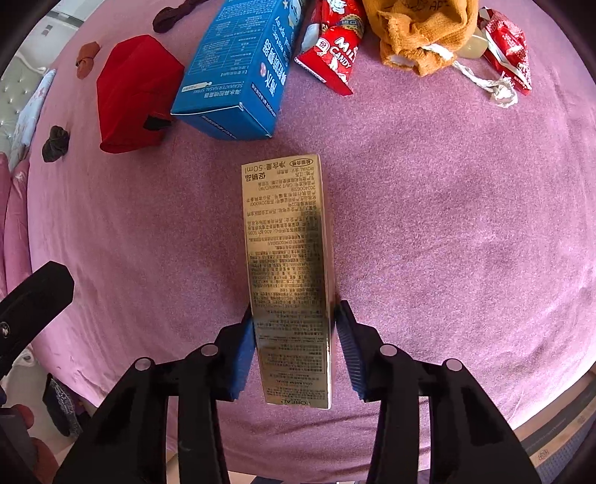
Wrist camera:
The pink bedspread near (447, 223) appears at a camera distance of 9.5 cm.
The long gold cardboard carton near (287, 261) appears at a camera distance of 9.7 cm.
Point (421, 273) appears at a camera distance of 10.1 cm.
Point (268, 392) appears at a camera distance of 10.2 cm.
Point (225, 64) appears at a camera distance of 8.0 cm.
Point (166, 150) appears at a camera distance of 13.3 cm.
